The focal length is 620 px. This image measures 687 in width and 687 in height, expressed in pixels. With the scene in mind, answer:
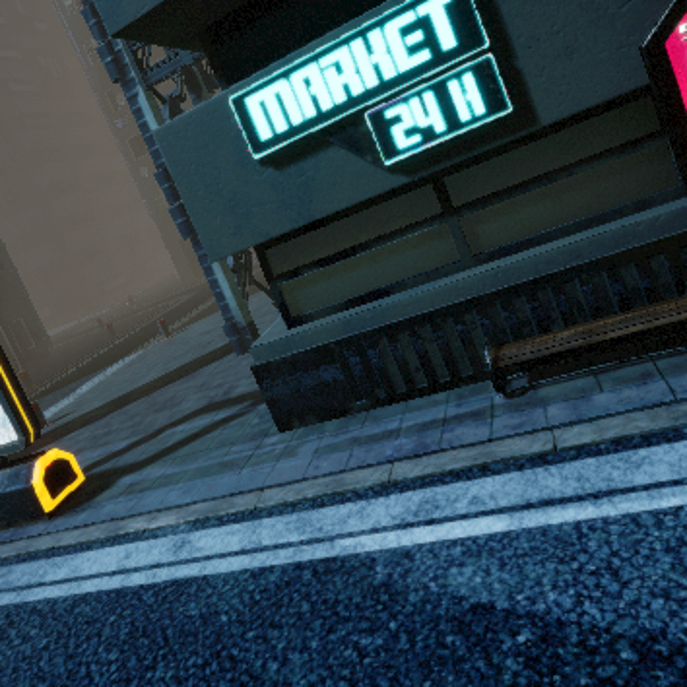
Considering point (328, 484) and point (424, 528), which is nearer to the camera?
point (424, 528)

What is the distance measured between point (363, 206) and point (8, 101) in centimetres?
5189

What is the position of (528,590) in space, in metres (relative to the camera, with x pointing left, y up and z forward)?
(-0.93, -1.28, 3.54)

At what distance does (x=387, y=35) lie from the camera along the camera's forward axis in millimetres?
5186

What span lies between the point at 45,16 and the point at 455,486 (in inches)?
2582

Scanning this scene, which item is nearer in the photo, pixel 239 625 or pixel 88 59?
pixel 239 625

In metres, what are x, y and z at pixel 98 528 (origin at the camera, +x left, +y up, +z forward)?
(2.58, -1.92, 6.32)

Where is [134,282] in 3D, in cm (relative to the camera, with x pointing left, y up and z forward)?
(1948, 576, 5517)

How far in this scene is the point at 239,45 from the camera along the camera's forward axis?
22.5ft

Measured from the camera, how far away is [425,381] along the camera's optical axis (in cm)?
630

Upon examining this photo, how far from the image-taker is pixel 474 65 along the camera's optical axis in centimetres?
515

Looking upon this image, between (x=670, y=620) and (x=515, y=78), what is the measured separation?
402cm

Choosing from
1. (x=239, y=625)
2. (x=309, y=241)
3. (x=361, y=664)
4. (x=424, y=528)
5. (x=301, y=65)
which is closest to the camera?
(x=361, y=664)

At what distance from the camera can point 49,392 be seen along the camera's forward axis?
54.7ft

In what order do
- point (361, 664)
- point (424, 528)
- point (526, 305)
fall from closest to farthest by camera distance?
point (361, 664)
point (424, 528)
point (526, 305)

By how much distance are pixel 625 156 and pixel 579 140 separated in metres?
0.39

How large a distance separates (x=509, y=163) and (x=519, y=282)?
3.55 feet

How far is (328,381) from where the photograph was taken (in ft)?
21.4

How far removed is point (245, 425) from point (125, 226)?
2132 inches

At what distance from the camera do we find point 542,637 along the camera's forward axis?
10.6ft

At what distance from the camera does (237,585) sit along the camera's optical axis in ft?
14.8

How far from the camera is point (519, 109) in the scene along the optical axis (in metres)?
5.31

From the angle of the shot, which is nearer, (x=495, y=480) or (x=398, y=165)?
(x=495, y=480)
